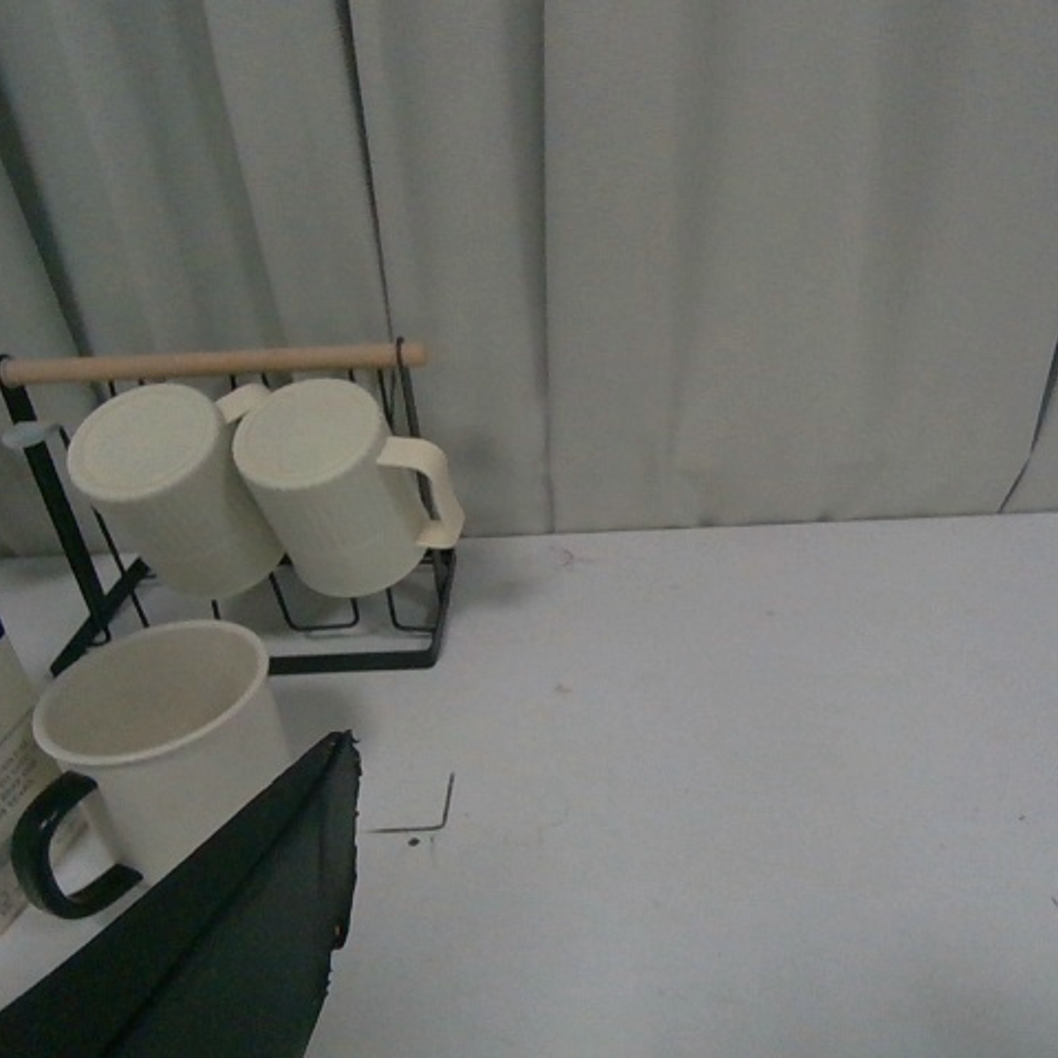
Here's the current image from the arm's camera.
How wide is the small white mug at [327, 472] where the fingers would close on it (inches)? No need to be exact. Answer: 3 inches.
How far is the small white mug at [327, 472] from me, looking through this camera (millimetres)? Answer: 425 millimetres.
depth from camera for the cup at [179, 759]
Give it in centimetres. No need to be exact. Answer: 35 centimetres.
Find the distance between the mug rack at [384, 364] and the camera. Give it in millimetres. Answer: 487 millimetres.
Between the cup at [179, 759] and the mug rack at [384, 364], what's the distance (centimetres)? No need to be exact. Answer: 24 centimetres.
